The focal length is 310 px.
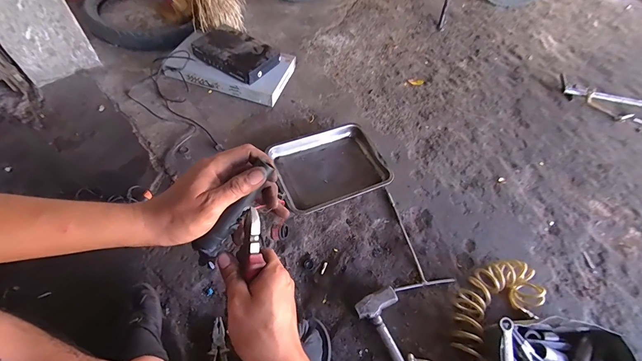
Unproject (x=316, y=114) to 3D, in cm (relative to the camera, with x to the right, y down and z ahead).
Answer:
(-1.8, -24.4, 114.0)

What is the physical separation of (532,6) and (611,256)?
1418 mm

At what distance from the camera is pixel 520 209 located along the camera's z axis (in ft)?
3.215

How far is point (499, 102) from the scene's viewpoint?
125.0cm

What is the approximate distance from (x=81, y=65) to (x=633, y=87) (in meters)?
2.257

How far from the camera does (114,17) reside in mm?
1316

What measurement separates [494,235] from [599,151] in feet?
2.029

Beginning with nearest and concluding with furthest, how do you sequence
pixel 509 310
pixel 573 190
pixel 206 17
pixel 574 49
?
pixel 509 310
pixel 573 190
pixel 206 17
pixel 574 49

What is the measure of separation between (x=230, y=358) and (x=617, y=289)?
1.043m

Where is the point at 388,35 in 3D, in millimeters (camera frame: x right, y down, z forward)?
(319, -685, 1455)

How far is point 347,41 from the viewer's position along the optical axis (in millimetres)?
1400

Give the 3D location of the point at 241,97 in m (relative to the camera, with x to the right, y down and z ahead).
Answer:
(-0.290, -0.300, 1.122)

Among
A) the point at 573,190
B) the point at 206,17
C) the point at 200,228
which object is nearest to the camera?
the point at 200,228

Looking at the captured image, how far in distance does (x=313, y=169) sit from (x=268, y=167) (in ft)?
2.186

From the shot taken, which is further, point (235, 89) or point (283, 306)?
point (235, 89)

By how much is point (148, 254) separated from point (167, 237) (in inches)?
21.83

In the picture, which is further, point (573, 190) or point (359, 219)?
point (573, 190)

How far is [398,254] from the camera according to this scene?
34.27 inches

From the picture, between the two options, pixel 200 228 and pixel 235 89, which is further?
pixel 235 89

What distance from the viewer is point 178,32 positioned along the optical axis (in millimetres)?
1209

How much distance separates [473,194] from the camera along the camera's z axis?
99.9cm

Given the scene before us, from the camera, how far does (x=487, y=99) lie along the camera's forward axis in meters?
1.260

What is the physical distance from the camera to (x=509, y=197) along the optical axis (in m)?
1.005
